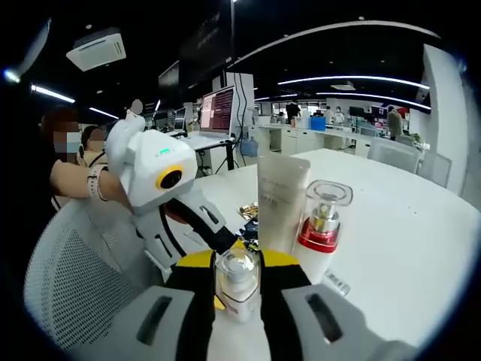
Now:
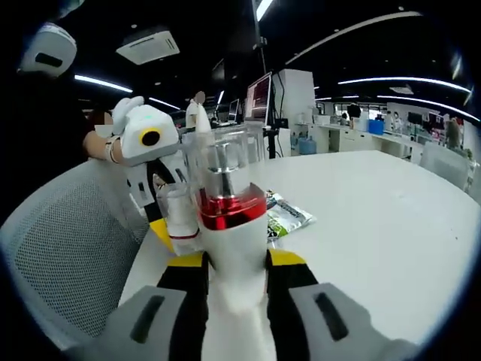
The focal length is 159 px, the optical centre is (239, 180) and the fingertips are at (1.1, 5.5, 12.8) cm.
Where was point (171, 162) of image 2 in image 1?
[190, 198]
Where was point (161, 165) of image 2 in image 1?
[180, 205]
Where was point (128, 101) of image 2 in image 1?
[126, 126]
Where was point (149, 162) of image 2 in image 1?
[163, 204]
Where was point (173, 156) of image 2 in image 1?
[190, 191]
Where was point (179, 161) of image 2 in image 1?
[200, 196]
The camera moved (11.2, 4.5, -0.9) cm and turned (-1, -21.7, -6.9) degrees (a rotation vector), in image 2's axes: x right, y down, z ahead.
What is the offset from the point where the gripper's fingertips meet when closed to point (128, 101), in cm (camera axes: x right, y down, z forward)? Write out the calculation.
Match in image 1: (126, 126)
Lens distortion: too large to triangulate
Depth: about 15.9 cm
Right of the camera: about -15.3 cm
Down from the camera: about -10.8 cm
From the fingertips = (right, down, depth) - fingertips = (-15.3, -10.8, 15.9) - (1.1, 5.5, 12.8) = (-16.4, -16.3, 3.1) cm
Between the fingers? no
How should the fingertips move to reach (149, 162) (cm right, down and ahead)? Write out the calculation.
Match in image 1: (163, 204)
Lens distortion: too large to triangulate
Depth: about 19.0 cm
Right of the camera: about -12.2 cm
Down from the camera: about -2.5 cm
From the fingertips = (right, down, depth) - fingertips = (-12.2, -2.5, 19.0) - (1.1, 5.5, 12.8) = (-13.3, -8.0, 6.2) cm
Between the fingers? no
